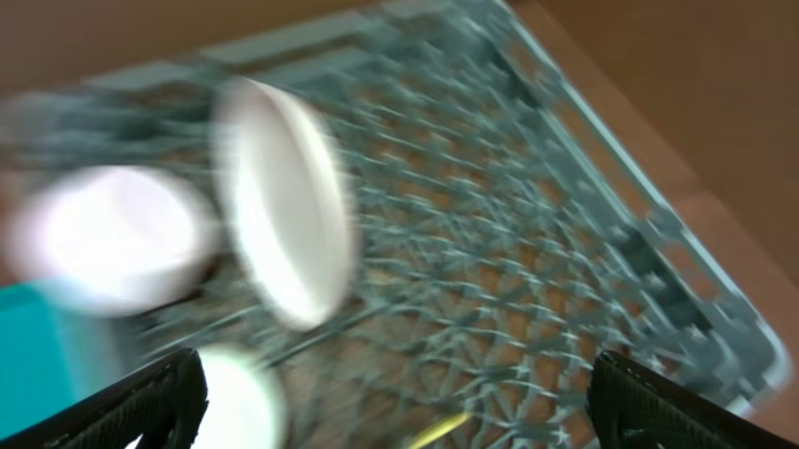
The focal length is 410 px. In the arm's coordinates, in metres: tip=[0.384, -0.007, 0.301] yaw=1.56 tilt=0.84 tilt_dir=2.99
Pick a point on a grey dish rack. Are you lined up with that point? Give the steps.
Grey dish rack: at (522, 276)
Where the gripper would land if lowered straight down: (347, 388)
Offset right in the image ≈ 0.177 m
Offset up in the image ≈ 0.112 m
Image right, in the arm's axes = (cos(yaw), sin(yaw)) = (cos(1.56), sin(1.56)) = (0.011, 1.000)
Image up, in the arm's axes = (-sin(yaw), cos(yaw)) = (-1.000, 0.011)
Move = offset right × image right + offset up × image up = 0.177 × (0.011, 1.000) + 0.112 × (-1.000, 0.011) = (-0.110, 0.178) m
Target = tip + move = (0.384, -0.007) + (-0.110, 0.178) = (0.274, 0.171) m
Length of the move = √((-0.110)² + 0.178²) = 0.209 m
Lined up (within 0.02 m)? 0.209 ≥ 0.02, so no
